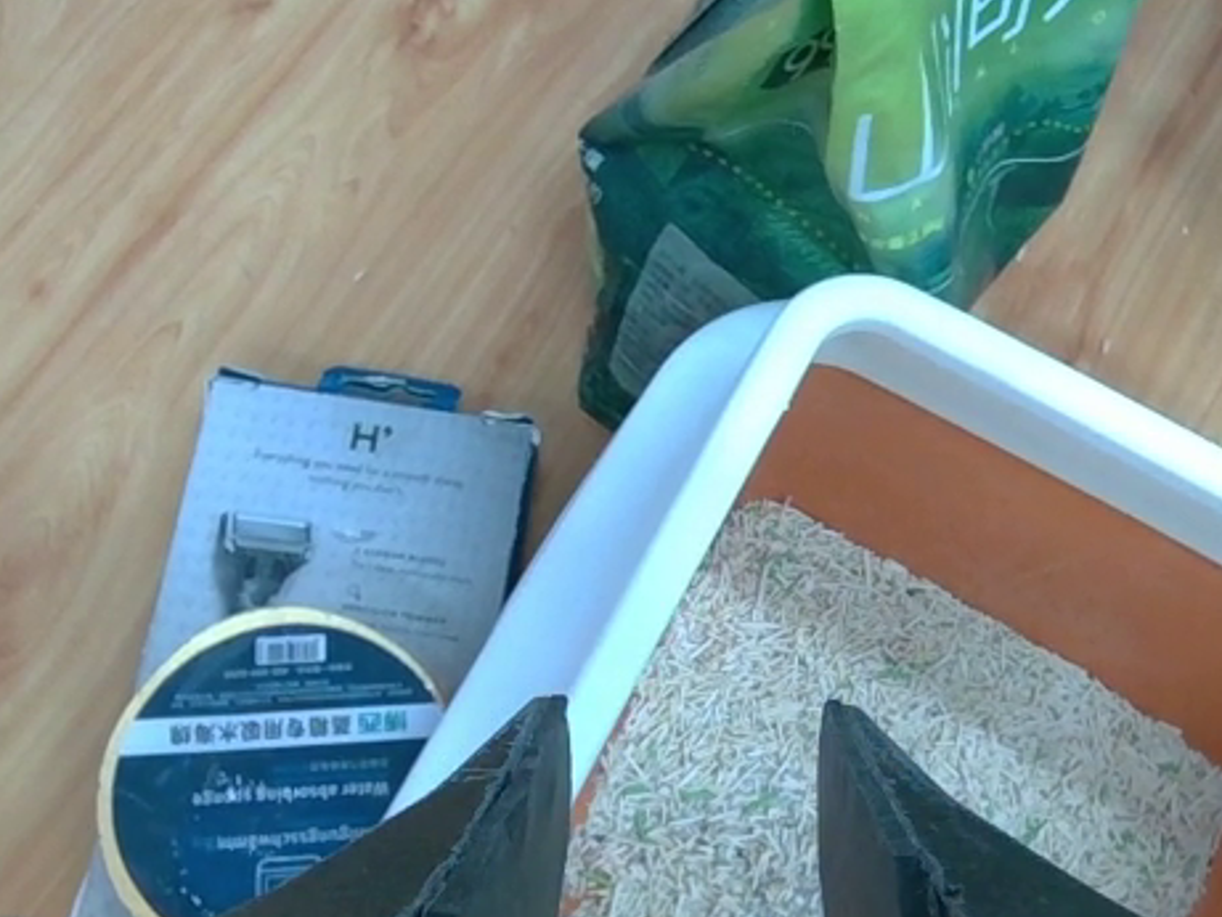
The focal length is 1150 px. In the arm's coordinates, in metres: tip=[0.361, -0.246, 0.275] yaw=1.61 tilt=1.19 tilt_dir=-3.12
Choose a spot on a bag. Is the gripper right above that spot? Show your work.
Bag: at (849, 128)
Going straight down, the gripper lands at: (649, 857)
Gap right in the image ≈ 0.038 m
Gap up in the image ≈ 0.150 m
Image right, in the arm's axes = (cos(yaw), sin(yaw)) = (cos(1.61), sin(1.61)) = (-0.039, 0.999)
Image up, in the arm's axes = (-sin(yaw), cos(yaw)) = (-0.999, -0.039)
Move = gap right × image right + gap up × image up = 0.038 × (-0.039, 0.999) + 0.150 × (-0.999, -0.039) = (-0.151, 0.032) m
Target = tip + move = (0.361, -0.246) + (-0.151, 0.032) = (0.210, -0.214) m
Distance to move = √((-0.151)² + 0.032²) = 0.154 m
Lined up (within 0.02 m)? 0.154 ≥ 0.02, so no
